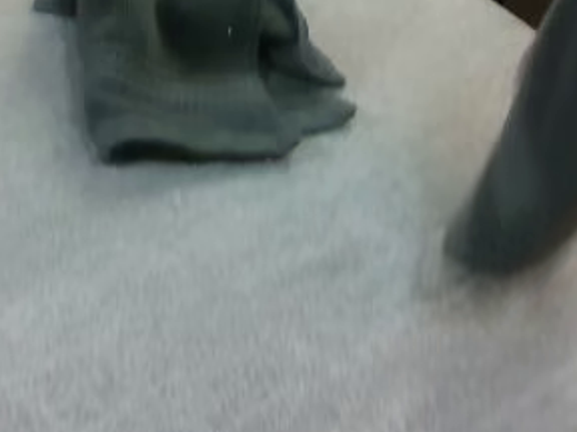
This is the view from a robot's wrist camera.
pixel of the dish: Dish not visible
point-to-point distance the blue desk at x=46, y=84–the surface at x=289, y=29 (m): No blue desk in view
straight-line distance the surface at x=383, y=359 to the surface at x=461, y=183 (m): 0.14
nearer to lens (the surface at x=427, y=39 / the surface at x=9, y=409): surface at x=9, y=409
